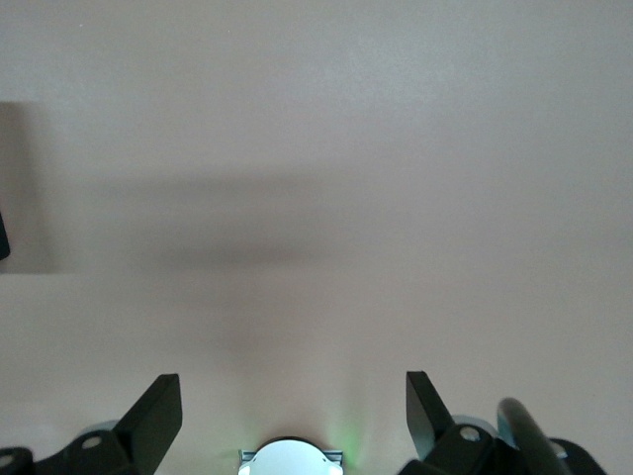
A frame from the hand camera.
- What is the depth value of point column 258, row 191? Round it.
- Approx. 55 cm.
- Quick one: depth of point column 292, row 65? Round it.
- Approx. 50 cm.
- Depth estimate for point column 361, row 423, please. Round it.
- Approx. 67 cm.
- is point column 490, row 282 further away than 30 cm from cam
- Yep.
